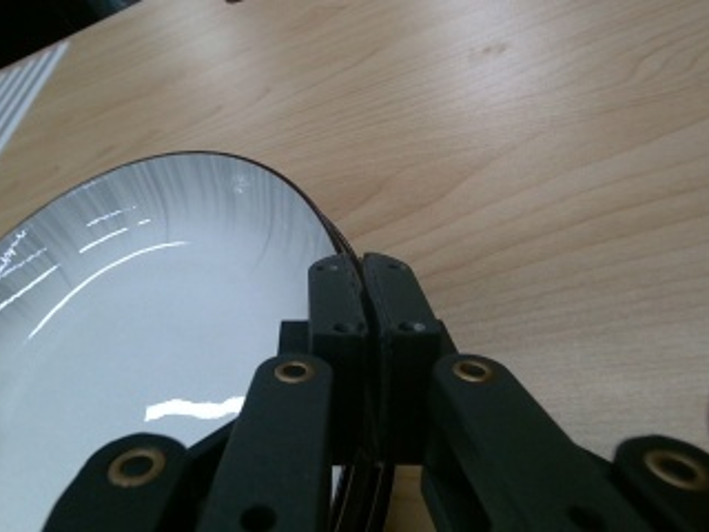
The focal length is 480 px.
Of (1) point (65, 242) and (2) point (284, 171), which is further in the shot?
(2) point (284, 171)

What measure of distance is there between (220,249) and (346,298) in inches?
4.14

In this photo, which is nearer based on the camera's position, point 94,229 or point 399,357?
point 399,357

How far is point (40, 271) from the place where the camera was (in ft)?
0.61

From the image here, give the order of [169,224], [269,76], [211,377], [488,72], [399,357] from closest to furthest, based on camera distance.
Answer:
[399,357] → [211,377] → [169,224] → [488,72] → [269,76]

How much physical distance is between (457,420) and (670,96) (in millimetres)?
169

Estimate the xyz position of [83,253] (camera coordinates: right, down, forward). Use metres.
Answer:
(-0.112, -0.005, 0.190)

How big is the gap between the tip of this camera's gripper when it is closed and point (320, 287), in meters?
0.02

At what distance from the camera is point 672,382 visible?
127 mm

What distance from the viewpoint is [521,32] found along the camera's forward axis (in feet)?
0.74

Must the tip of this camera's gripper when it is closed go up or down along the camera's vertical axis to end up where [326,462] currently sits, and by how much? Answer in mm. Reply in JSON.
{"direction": "down", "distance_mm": 16}

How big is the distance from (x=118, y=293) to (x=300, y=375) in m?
0.15

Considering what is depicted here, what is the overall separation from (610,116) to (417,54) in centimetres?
10.2

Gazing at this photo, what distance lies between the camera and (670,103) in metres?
0.18

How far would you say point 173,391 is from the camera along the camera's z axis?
0.16 m

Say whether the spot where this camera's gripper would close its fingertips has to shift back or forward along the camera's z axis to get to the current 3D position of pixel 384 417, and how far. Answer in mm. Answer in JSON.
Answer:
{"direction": "back", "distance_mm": 33}

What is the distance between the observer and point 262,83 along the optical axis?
284mm

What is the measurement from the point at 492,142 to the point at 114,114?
0.916 ft

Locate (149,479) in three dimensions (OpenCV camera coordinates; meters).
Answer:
(-0.023, 0.024, 0.052)

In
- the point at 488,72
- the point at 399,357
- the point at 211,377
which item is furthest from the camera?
the point at 488,72

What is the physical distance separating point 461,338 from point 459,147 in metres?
0.09

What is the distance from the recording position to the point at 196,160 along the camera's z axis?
17.7cm

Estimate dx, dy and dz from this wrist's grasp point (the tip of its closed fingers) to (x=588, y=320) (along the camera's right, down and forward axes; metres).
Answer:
(0.067, 0.009, 0.030)

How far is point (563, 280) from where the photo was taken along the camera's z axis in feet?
0.50

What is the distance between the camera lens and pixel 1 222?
1.009 feet

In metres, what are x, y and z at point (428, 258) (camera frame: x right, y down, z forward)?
(0.026, -0.003, 0.174)
